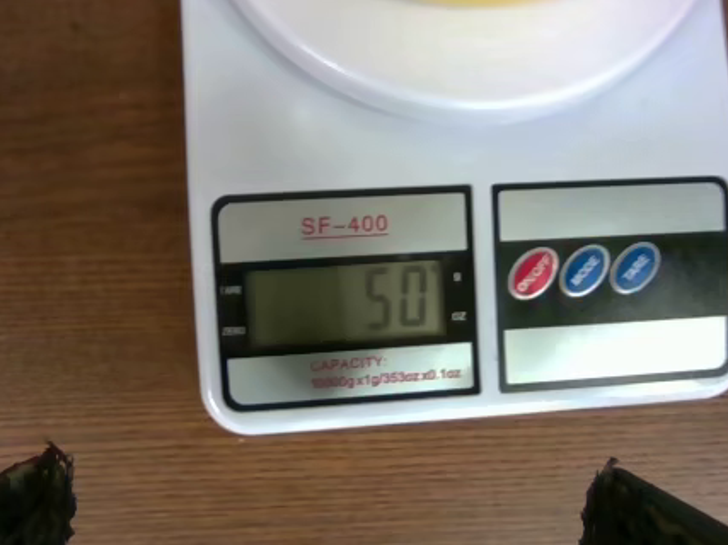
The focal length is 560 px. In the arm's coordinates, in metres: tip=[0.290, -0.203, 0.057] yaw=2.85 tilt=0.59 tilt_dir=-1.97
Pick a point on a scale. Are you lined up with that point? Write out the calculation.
Scale: at (468, 162)
Where the gripper would land: (318, 443)
Gap right in the picture ≈ 0.038 m
Gap up in the picture ≈ 0.076 m
Picture right, in the arm's axes = (cos(yaw), sin(yaw)) = (cos(2.85), sin(2.85)) = (-0.958, 0.287)
Picture up, in the arm's axes = (-sin(yaw), cos(yaw)) = (-0.287, -0.958)
Move = gap right × picture right + gap up × picture up = 0.038 × (-0.958, 0.287) + 0.076 × (-0.287, -0.958) = (-0.058, -0.062) m
Goal = tip + move = (0.290, -0.203) + (-0.058, -0.062) = (0.232, -0.265) m
Distance to move = √((-0.058)² + (-0.062)²) = 0.085 m
Lined up (within 0.02 m)? 0.085 ≥ 0.02, so no
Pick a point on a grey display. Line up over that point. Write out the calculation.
Grey display: at (355, 304)
Where the gripper would land: (318, 443)
Gap right in the picture ≈ 0.008 m
Gap up in the picture ≈ 0.039 m
Picture right, in the arm's axes = (cos(yaw), sin(yaw)) = (cos(2.85), sin(2.85)) = (-0.958, 0.287)
Picture up, in the arm's axes = (-sin(yaw), cos(yaw)) = (-0.287, -0.958)
Move = gap right × picture right + gap up × picture up = 0.008 × (-0.958, 0.287) + 0.039 × (-0.287, -0.958) = (-0.019, -0.035) m
Goal = tip + move = (0.290, -0.203) + (-0.019, -0.035) = (0.271, -0.238) m
Distance to move = √((-0.019)² + (-0.035)²) = 0.040 m
Lined up before the move (within 0.02 m)? 0.040 ≥ 0.02, so no
